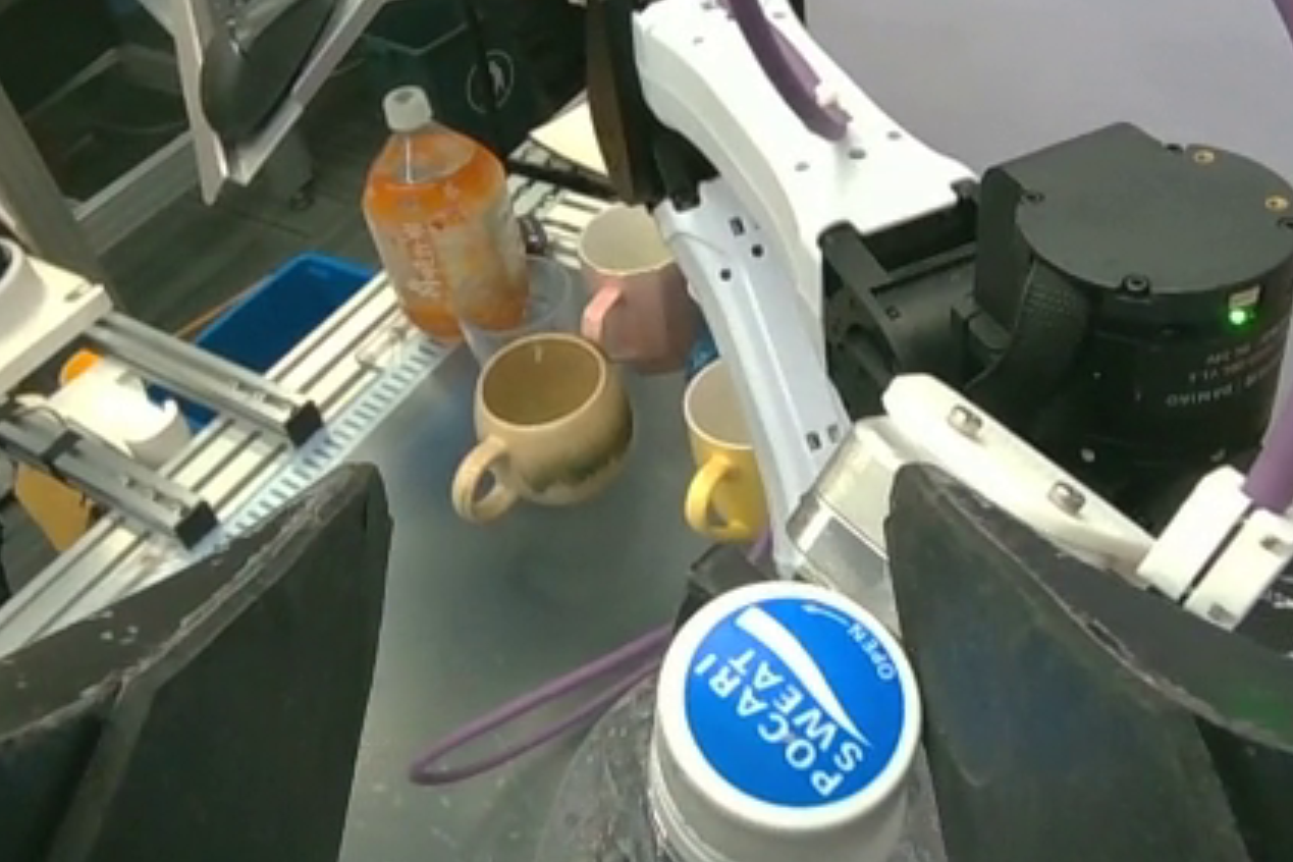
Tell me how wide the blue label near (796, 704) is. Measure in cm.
2

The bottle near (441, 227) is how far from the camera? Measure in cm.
86

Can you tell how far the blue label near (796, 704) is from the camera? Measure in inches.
5

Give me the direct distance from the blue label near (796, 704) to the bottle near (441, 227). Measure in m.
0.76

